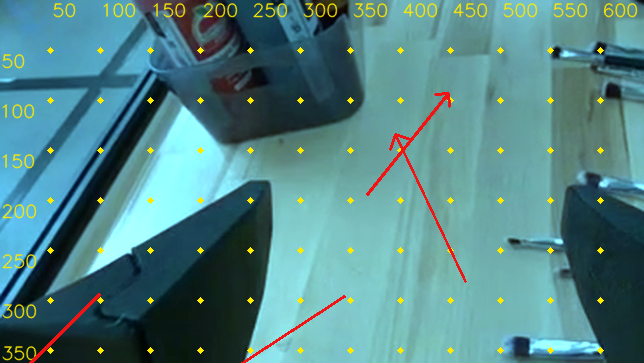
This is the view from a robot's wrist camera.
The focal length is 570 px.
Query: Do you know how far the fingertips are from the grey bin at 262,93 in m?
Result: Roughly 0.297 meters
